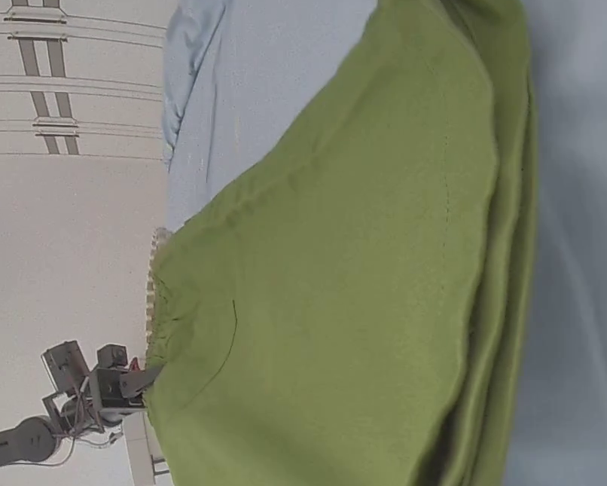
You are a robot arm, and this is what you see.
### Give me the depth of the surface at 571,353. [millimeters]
The camera is 86 millimeters from the surface at 571,353.

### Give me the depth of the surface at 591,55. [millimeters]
The camera is 88 millimeters from the surface at 591,55.

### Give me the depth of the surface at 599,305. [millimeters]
The camera is 81 millimeters from the surface at 599,305.

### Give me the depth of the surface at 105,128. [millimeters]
The camera is 2167 millimeters from the surface at 105,128.

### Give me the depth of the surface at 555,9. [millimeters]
The camera is 100 millimeters from the surface at 555,9.

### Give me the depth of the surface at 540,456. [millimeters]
The camera is 91 millimeters from the surface at 540,456.

